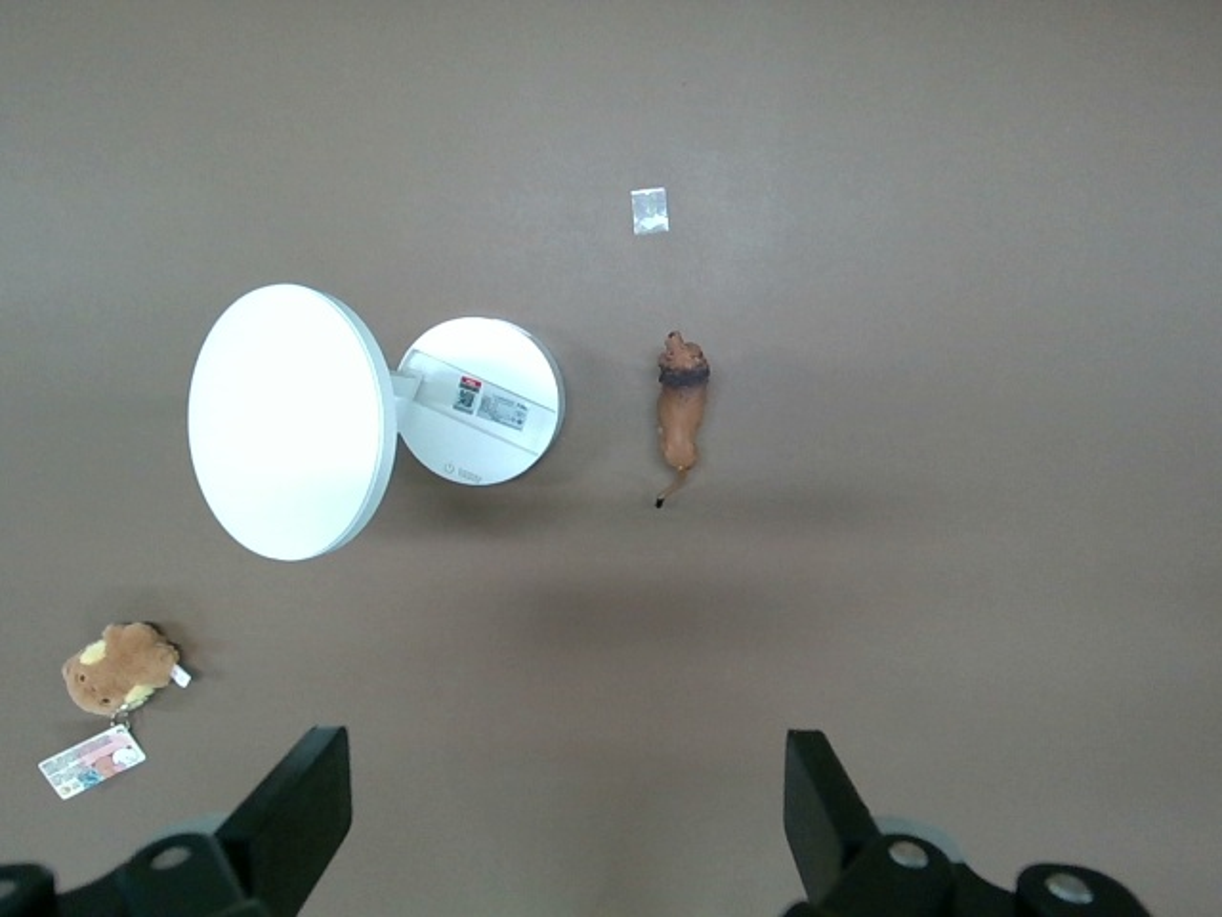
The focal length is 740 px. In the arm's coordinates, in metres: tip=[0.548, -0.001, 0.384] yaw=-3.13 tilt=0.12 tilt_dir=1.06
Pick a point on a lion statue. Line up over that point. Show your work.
Lion statue: at (678, 411)
Spot straight below the gripper: (635, 448)
Offset right in the picture ≈ 0.031 m
Offset up in the picture ≈ 0.034 m
Picture right, in the arm's axes = (cos(yaw), sin(yaw)) = (cos(-3.13), sin(-3.13)) = (-1.000, -0.012)
Picture up, in the arm's axes = (-sin(yaw), cos(yaw)) = (0.012, -1.000)
Move = offset right × picture right + offset up × picture up = 0.031 × (-1.000, -0.012) + 0.034 × (0.012, -1.000) = (-0.031, -0.034) m
Target = tip + move = (0.548, -0.001) + (-0.031, -0.034) = (0.517, -0.035) m
Length of the move = √((-0.031)² + (-0.034)²) = 0.046 m
Already lined up (within 0.02 m)? 0.046 ≥ 0.02, so no
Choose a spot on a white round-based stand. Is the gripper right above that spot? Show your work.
White round-based stand: at (480, 402)
Spot straight below the gripper: (635, 448)
Offset right in the picture ≈ -0.108 m
Offset up in the picture ≈ 0.039 m
Picture right, in the arm's axes = (cos(yaw), sin(yaw)) = (cos(-3.13), sin(-3.13)) = (-1.000, -0.012)
Picture up, in the arm's axes = (-sin(yaw), cos(yaw)) = (0.012, -1.000)
Move = offset right × picture right + offset up × picture up = -0.108 × (-1.000, -0.012) + 0.039 × (0.012, -1.000) = (0.108, -0.038) m
Target = tip + move = (0.548, -0.001) + (0.108, -0.038) = (0.656, -0.039) m
Length of the move = √(0.108² + (-0.038)²) = 0.114 m
Lined up (within 0.02 m)? 0.114 ≥ 0.02, so no
